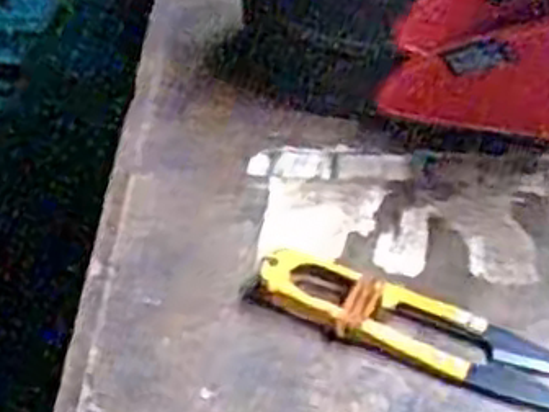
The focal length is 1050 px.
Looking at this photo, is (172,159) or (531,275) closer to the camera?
(531,275)

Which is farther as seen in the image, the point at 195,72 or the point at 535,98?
the point at 195,72

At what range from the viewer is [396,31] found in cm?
34.7

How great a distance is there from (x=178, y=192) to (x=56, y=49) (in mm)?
477

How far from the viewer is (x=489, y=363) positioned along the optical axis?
0.973 ft

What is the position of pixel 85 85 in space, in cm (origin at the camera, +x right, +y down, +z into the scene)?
(-14.1, -8.9, 81.9)

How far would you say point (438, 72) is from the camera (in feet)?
1.134

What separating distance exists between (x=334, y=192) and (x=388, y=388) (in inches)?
3.28

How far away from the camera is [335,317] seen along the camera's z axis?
30.5cm

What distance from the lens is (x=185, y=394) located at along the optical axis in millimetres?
296

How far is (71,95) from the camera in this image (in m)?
0.826

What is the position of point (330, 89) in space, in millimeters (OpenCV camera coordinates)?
(20, -41, 372)

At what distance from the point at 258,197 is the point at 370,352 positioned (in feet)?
0.247

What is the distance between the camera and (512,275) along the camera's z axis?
12.69 inches

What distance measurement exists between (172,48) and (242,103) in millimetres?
40

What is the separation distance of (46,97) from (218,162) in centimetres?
48.8

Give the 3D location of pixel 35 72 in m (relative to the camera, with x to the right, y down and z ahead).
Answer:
(-0.176, -0.098, 0.812)

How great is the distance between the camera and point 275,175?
359 mm

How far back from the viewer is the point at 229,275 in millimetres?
326
